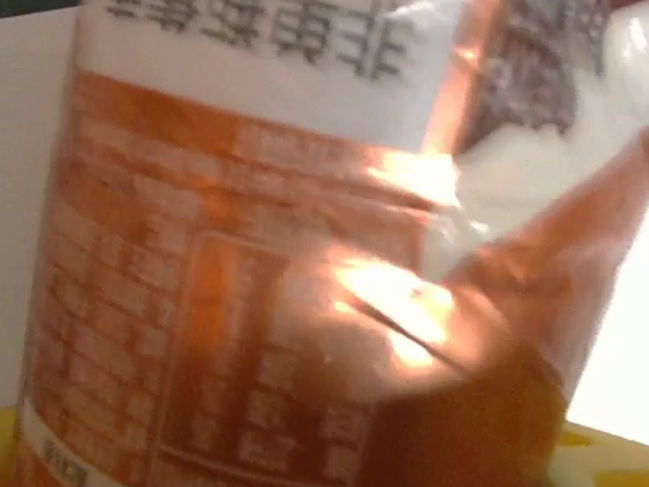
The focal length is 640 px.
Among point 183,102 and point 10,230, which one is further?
point 10,230

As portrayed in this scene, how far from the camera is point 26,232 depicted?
9.8 centimetres

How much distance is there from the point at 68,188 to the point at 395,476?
1.43 inches

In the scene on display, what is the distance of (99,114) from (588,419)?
4.04 inches

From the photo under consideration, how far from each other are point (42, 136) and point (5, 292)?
2.6cm

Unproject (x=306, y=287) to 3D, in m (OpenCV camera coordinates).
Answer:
(-0.001, 0.003, 0.050)

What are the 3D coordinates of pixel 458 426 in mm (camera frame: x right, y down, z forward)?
(11, 15, 55)

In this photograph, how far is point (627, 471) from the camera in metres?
0.077

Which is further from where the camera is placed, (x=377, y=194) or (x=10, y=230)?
(x=10, y=230)

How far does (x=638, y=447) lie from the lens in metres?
0.082

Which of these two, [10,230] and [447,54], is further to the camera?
[10,230]

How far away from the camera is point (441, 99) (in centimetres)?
5.1

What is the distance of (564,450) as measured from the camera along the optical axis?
3.16 inches

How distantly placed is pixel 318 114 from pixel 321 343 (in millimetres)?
18

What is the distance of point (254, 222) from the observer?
49mm

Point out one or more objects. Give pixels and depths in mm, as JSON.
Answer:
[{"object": "orange-labelled bottle", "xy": [322, 266], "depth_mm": 50}]

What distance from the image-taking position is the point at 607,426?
0.120 meters

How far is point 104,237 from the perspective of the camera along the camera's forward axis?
0.168ft
